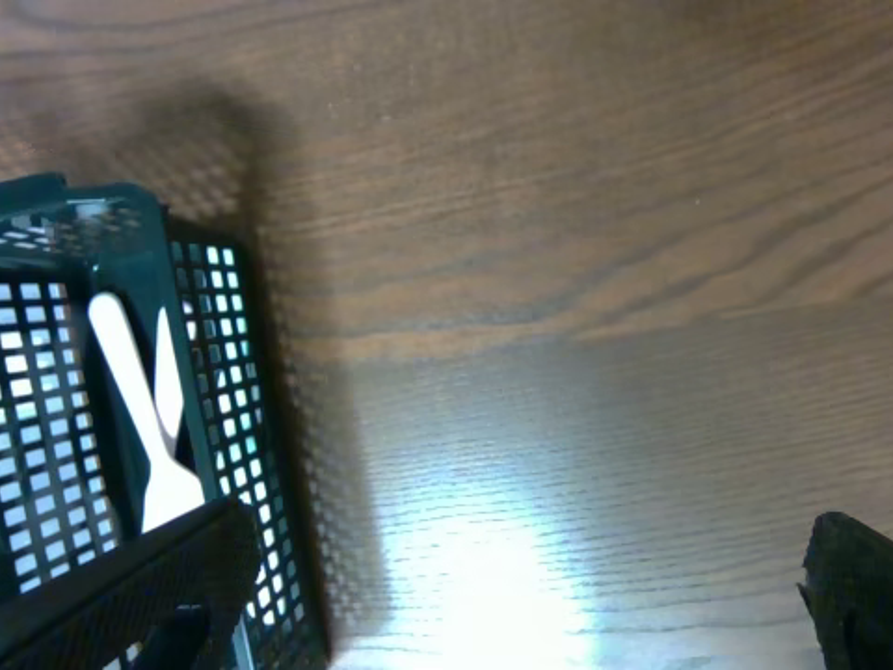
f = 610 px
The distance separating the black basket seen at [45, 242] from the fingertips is 32.4 cm.
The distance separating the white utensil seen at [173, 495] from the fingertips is 31.5 cm.
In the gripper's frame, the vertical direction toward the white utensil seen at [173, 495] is down.
